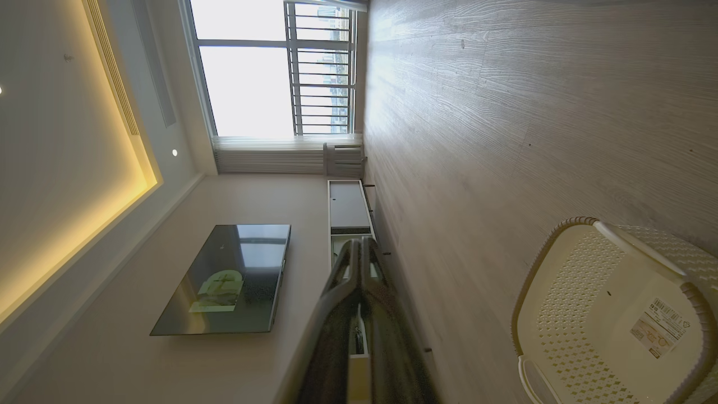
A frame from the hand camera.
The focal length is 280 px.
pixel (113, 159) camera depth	273.7cm
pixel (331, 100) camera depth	395.8cm
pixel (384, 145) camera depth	244.4cm
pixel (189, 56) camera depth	349.2cm
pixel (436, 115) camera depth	126.0cm
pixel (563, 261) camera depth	41.8cm
